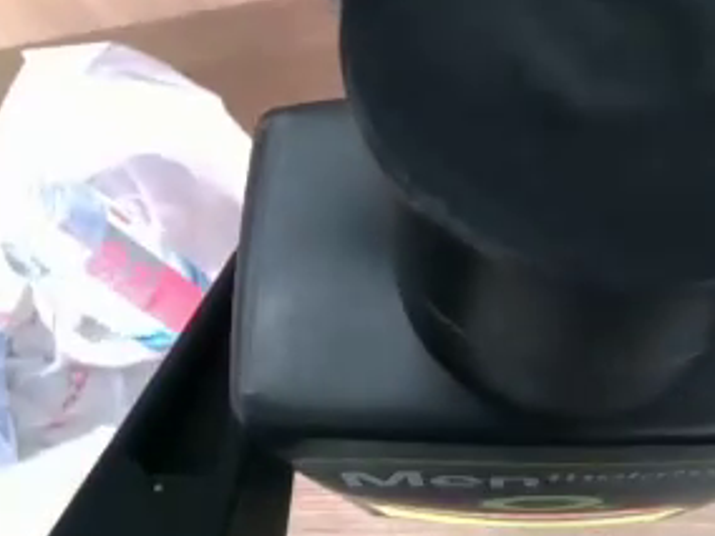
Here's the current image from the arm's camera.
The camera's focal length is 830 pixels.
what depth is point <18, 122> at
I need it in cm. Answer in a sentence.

Point <18, 122> appears at a camera distance of 50.6 cm.

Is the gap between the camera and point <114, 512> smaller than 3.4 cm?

No.

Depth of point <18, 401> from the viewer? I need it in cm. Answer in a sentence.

The distance from the camera to point <18, 401> is 56.3 cm.

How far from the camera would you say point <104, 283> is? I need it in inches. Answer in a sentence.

In camera coordinates, point <104, 283> has a depth of 17.5 in.

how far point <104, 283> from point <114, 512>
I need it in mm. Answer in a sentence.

Point <104, 283> and point <114, 512> sit about 381 mm from each other.

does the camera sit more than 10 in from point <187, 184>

Yes.

